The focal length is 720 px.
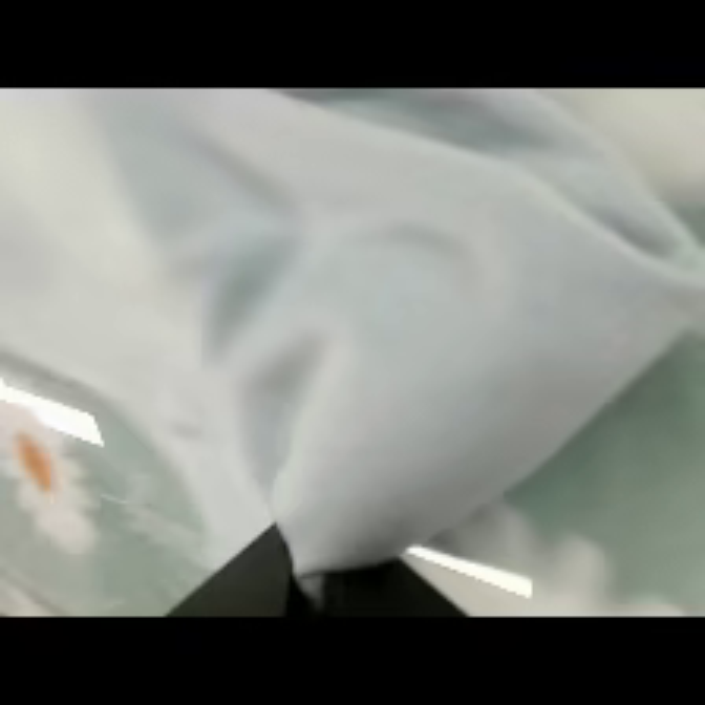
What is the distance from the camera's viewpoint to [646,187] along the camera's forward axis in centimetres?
15.1

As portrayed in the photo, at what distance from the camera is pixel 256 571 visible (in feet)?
0.492

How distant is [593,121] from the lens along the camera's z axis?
0.496 ft

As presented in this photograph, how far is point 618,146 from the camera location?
0.151 meters

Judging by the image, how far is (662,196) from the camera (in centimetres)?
15.0
